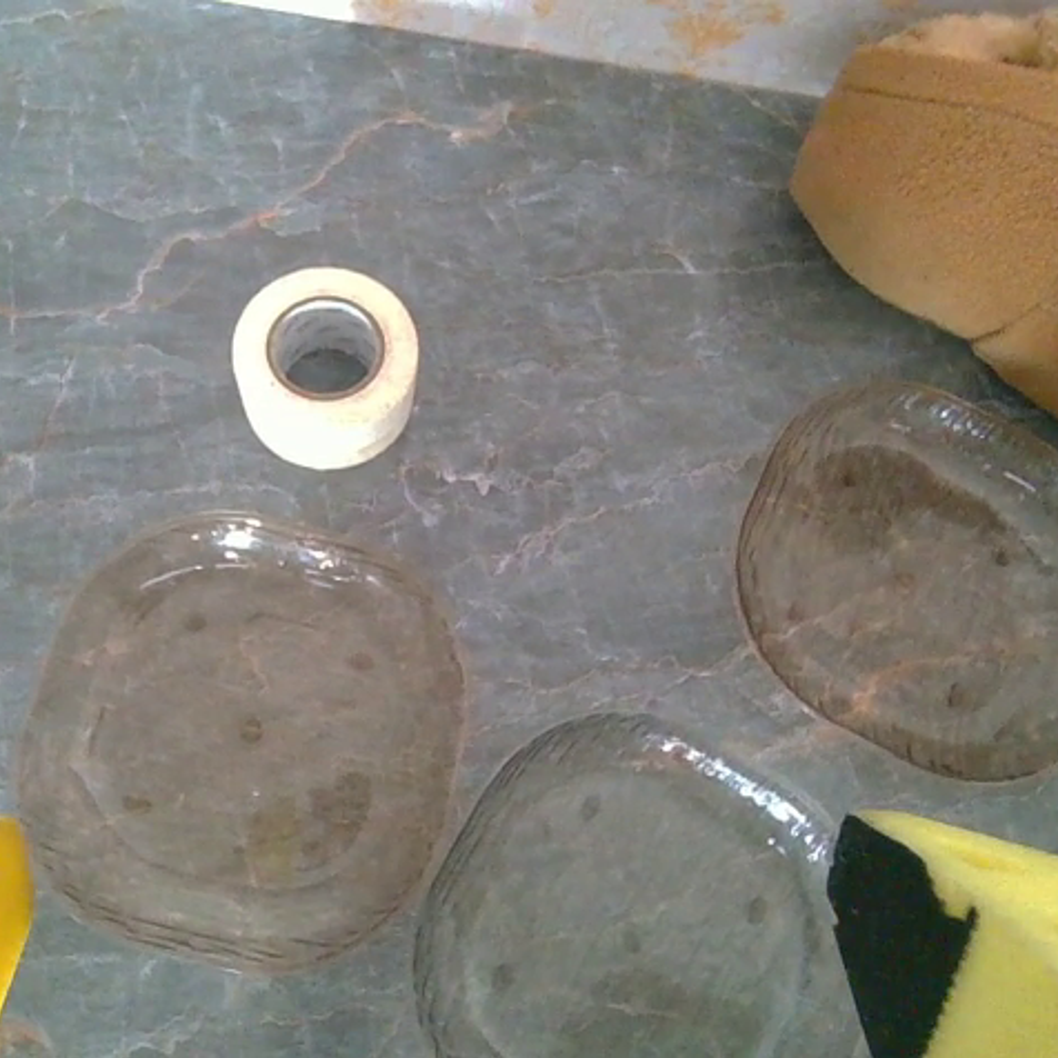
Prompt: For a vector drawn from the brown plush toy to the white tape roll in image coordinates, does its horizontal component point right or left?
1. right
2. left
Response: 2

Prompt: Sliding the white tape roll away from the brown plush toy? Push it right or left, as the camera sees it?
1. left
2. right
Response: 1

